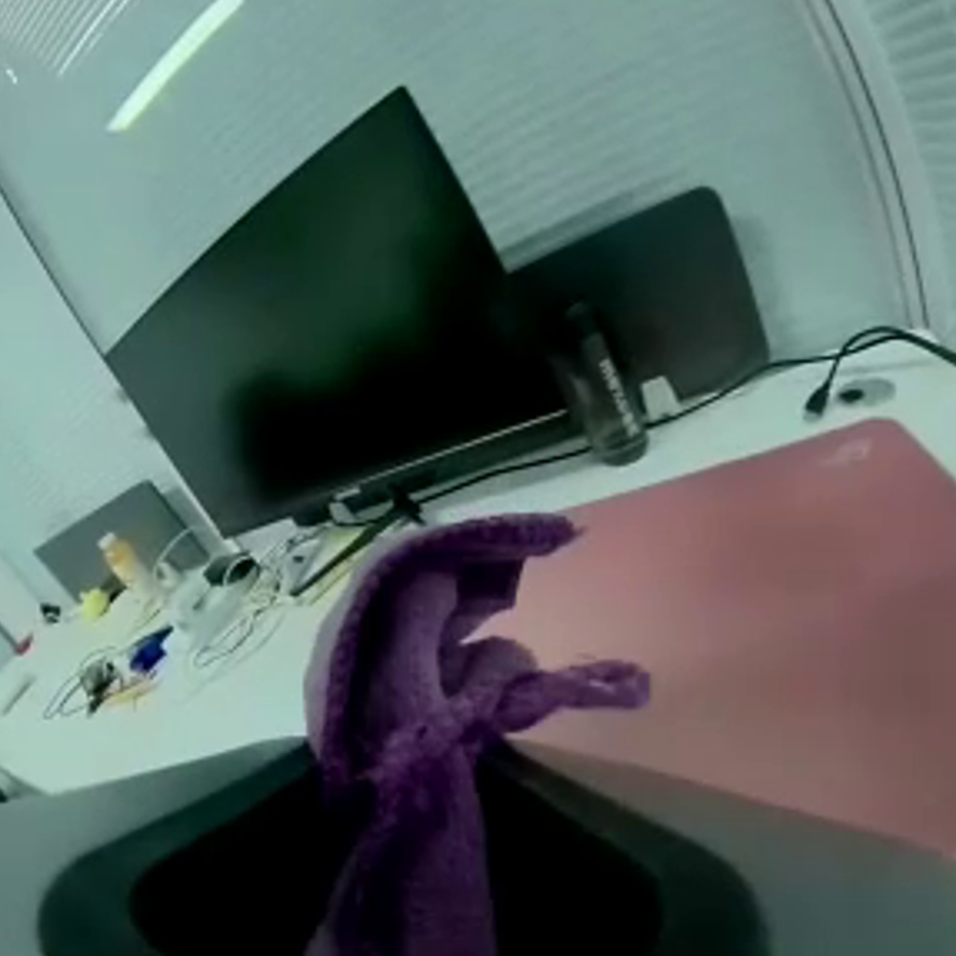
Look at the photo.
Could a parallel gripper set to 8 inches close around the big dark monitor located at column 331, row 344? no
If you measured straight from the purple cloth located at column 404, row 701 to the big dark monitor located at column 331, row 344 with a ruler, what would you get? Roughly is fine. about 21 inches
Which is at a greater distance from the camera, the purple cloth located at column 404, row 701 or the big dark monitor located at column 331, row 344? the big dark monitor
